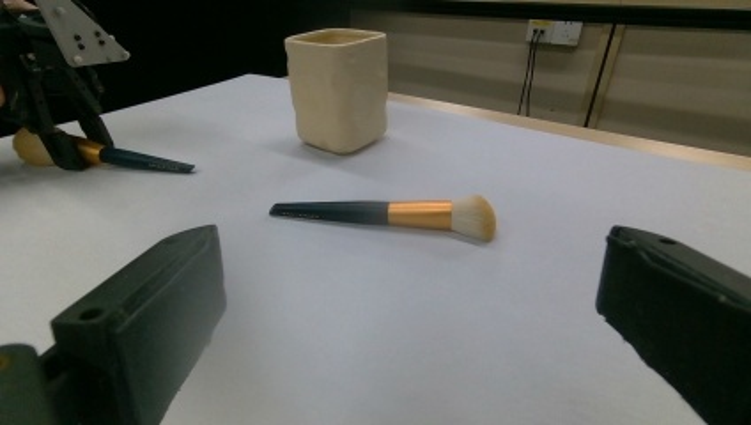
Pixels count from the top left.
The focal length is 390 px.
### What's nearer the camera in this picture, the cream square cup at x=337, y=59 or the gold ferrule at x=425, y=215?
the gold ferrule

